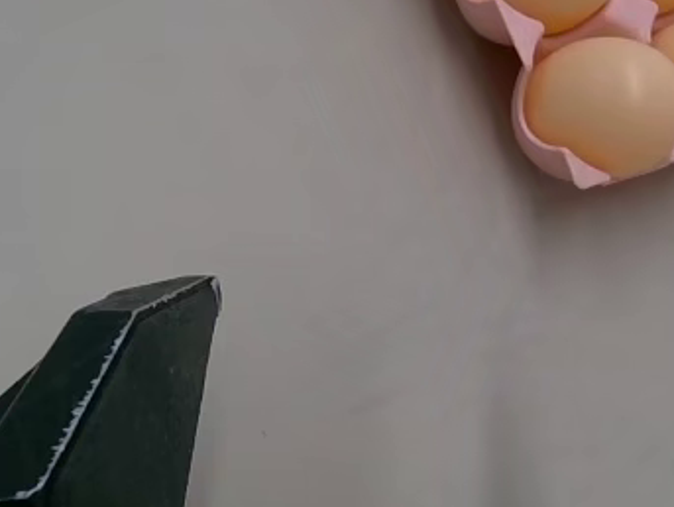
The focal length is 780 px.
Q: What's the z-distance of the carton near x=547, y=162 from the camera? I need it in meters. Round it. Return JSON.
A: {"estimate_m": 0.21}
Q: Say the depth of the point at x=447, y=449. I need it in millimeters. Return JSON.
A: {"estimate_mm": 182}
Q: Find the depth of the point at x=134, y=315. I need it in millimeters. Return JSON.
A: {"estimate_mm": 76}
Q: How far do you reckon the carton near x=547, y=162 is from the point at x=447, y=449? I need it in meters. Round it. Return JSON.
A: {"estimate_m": 0.08}
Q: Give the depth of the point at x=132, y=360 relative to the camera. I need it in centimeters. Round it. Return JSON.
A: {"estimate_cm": 7}
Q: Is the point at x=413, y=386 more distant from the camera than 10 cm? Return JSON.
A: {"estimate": true}
